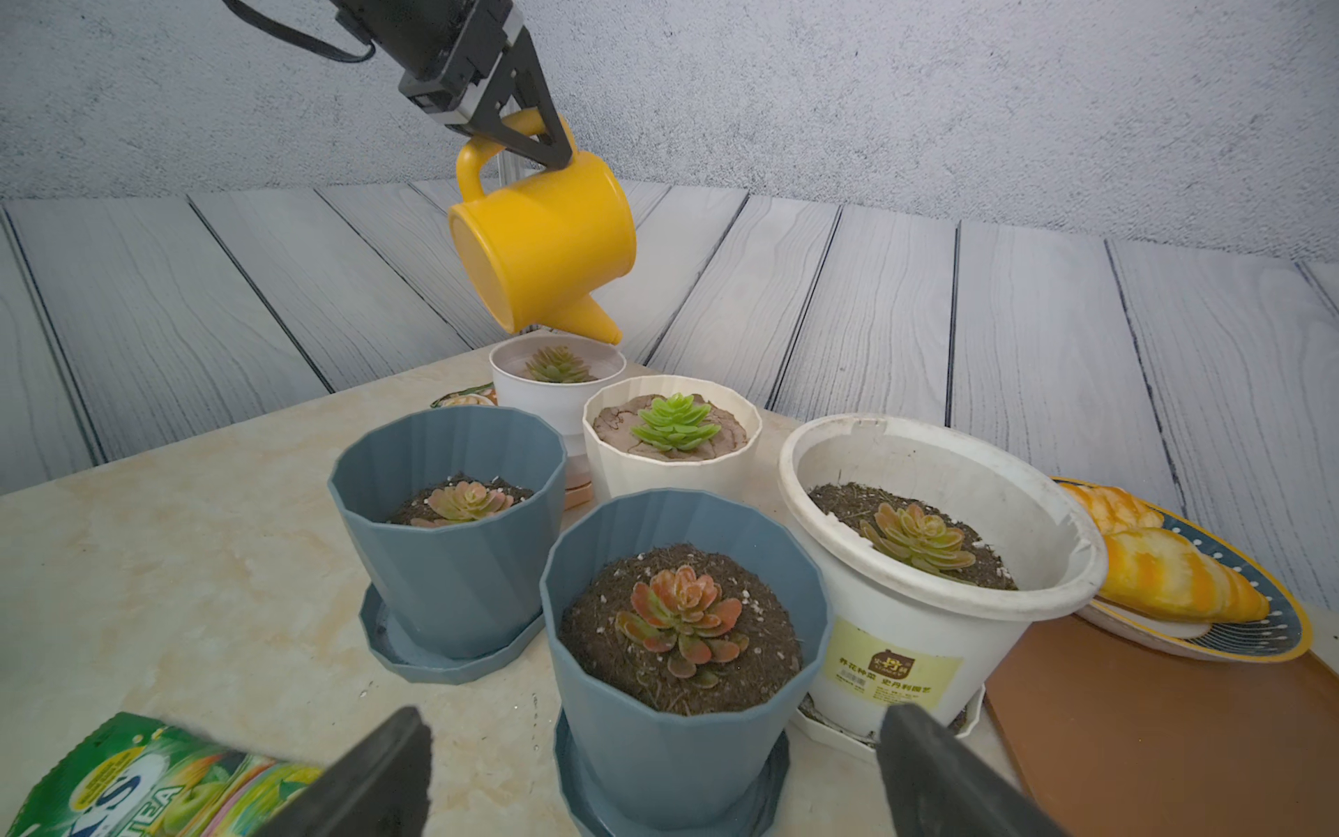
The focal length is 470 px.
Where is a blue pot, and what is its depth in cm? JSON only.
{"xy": [453, 577], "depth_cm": 26.0}
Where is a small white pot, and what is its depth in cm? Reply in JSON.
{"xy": [927, 632], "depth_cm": 22.3}
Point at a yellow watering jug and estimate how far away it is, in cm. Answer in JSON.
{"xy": [546, 236], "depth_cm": 34.2}
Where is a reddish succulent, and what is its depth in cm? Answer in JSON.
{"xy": [685, 617], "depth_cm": 22.4}
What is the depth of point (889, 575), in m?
0.21
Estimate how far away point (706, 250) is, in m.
0.67
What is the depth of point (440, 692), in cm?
29.7
